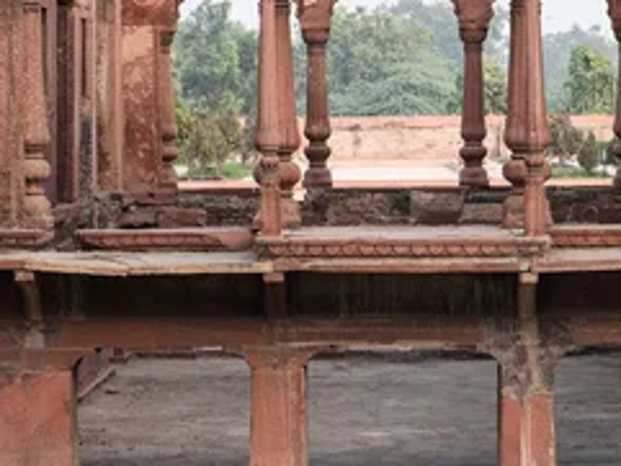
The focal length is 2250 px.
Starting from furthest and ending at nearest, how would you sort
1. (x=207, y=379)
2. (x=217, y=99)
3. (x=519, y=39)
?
(x=217, y=99) → (x=207, y=379) → (x=519, y=39)

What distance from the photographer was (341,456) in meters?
14.9

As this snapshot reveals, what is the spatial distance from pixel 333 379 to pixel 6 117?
7.09m

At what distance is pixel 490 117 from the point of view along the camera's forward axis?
56.0 metres

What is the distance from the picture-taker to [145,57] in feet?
70.9

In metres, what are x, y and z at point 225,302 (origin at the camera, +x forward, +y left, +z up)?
(13.29, 0.50, -0.41)

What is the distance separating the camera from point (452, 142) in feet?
181

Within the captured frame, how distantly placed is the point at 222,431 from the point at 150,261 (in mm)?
3746

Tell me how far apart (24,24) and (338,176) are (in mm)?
30083

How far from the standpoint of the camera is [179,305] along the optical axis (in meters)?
13.3

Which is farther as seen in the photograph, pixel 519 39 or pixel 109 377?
pixel 109 377

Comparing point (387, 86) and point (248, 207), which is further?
point (387, 86)

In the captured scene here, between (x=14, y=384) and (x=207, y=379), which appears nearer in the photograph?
(x=14, y=384)

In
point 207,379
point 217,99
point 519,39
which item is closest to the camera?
point 519,39

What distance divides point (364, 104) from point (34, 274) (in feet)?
194

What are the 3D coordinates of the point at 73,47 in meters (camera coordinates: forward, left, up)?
(17.90, 1.87, 1.47)

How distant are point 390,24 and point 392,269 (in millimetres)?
63855

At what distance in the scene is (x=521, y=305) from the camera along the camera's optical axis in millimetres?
13132

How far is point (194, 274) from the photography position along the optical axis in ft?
42.8

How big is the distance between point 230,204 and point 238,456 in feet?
21.0

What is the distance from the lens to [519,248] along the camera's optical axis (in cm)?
1283

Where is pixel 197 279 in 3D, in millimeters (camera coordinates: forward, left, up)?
(13241, 663, -271)

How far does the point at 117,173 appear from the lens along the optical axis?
67.5 ft
